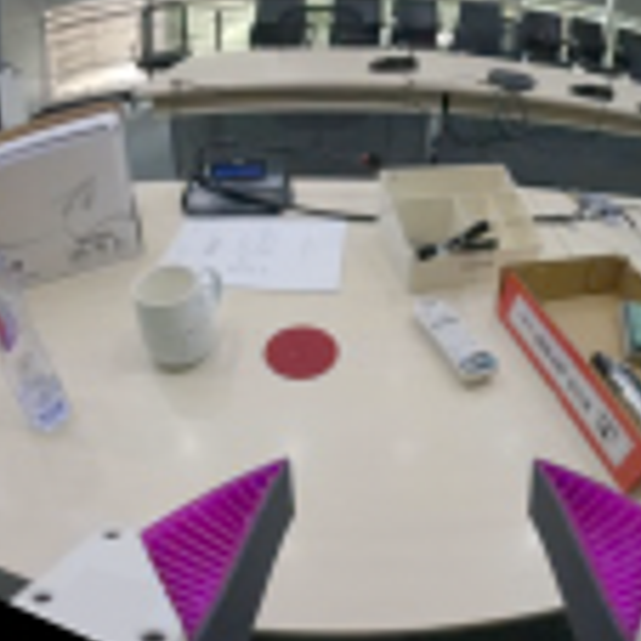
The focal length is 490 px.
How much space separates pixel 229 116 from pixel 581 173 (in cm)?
172.2

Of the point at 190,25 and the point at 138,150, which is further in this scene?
the point at 190,25

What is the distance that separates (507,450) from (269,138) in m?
2.013

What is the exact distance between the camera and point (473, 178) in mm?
773

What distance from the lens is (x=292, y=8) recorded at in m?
4.048

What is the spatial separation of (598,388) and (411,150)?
2.020 meters

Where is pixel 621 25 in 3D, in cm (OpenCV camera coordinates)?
(366.3, -376.4, 459.6)

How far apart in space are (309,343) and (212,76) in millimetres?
1778

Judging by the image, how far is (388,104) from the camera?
6.085ft

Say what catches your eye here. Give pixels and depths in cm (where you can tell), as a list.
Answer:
- open cardboard box (632,371): 55.2 cm
- red round disc (303,354): 60.9 cm
- white cup (178,314): 53.7 cm
- pale table (348,473): 47.6 cm
- small clear bottle (36,382)
- white box-shaped appliance (48,195): 65.7 cm

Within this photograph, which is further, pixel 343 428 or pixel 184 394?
pixel 184 394

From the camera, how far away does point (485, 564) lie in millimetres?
386

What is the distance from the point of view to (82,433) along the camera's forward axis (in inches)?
20.11

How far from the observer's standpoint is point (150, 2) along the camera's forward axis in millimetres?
4018

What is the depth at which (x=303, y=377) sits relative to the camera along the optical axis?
22.87 inches

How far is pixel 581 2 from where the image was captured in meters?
4.428

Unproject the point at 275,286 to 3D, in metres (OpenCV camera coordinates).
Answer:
(-0.067, -0.048, 0.716)

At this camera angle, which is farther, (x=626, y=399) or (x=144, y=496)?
(x=626, y=399)
